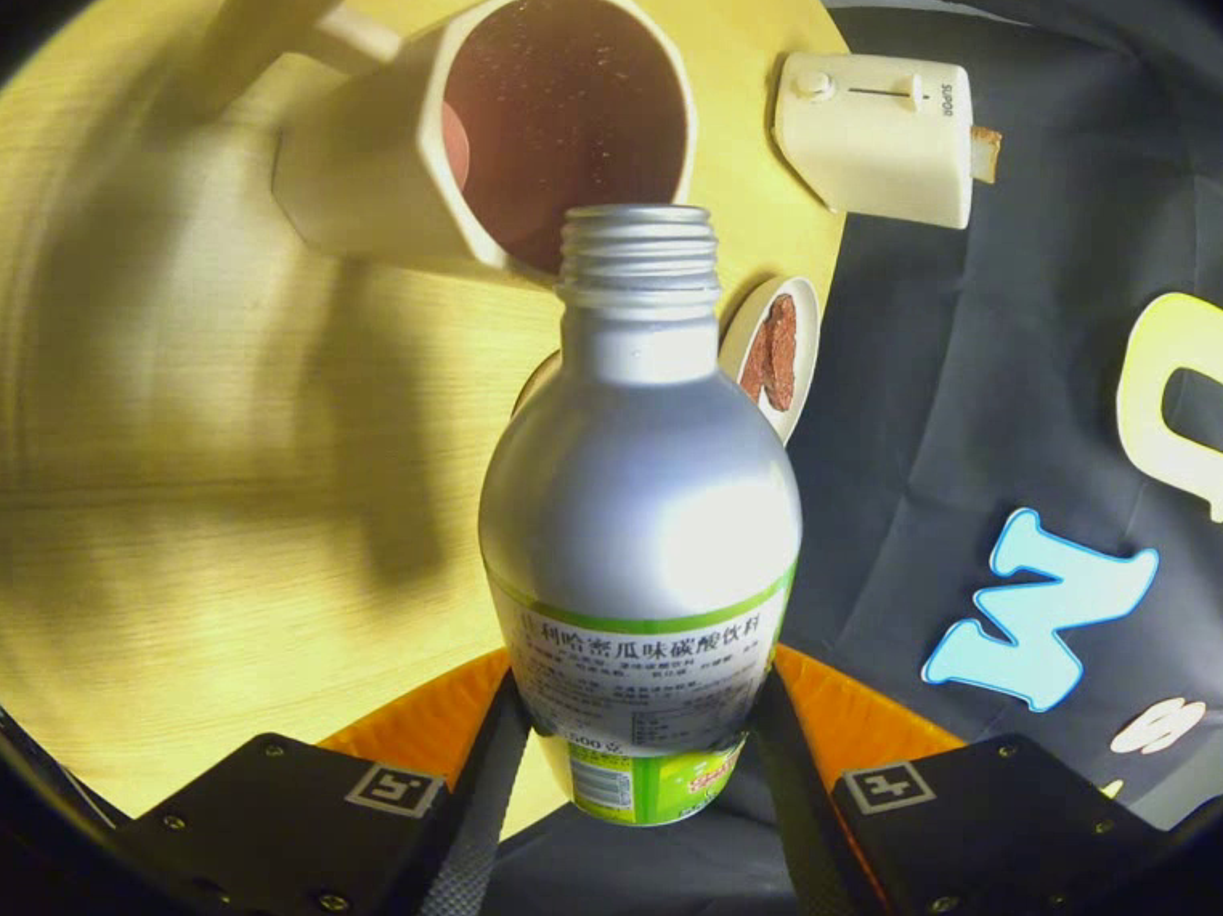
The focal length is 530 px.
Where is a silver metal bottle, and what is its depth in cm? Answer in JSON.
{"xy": [642, 486], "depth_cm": 7.8}
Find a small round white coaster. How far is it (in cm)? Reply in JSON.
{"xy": [808, 329], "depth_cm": 51.8}
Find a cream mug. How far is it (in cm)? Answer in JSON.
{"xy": [373, 174], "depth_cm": 8.2}
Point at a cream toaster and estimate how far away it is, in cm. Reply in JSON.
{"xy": [878, 137], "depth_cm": 31.1}
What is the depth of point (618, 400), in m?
0.08
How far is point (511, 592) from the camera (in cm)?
9.0
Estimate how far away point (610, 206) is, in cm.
7.8
